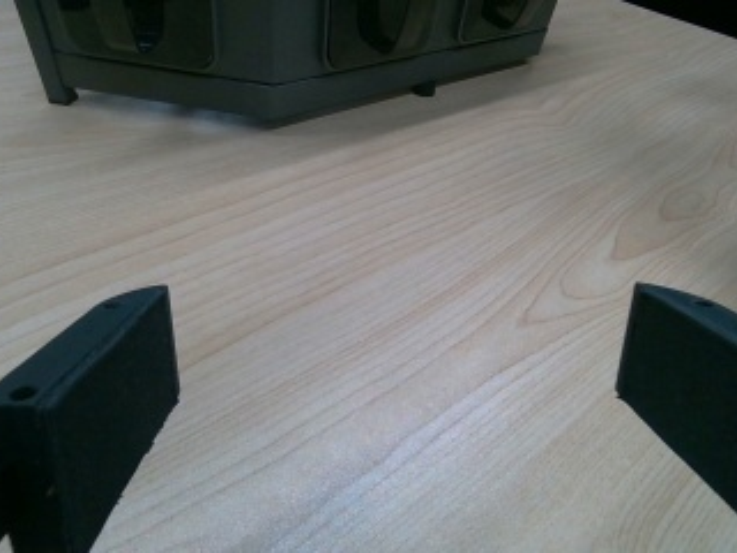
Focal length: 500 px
depth of the spot at column 134, row 323
Answer:
around 78 millimeters
depth of the spot at column 609, row 146
Answer:
around 349 millimeters
depth of the spot at column 155, row 187
Answer:
around 254 millimeters
depth of the spot at column 579, row 31
Answer:
around 534 millimeters
depth of the spot at column 599, row 482
Answer:
around 168 millimeters
depth of the spot at column 662, row 63
Answer:
around 485 millimeters
Estimate the distance that separates the spot at column 609, row 146 and the spot at column 579, row 31.
Answer:
around 257 millimeters
i need the depth for the spot at column 682, row 406
Answer:
around 90 millimeters
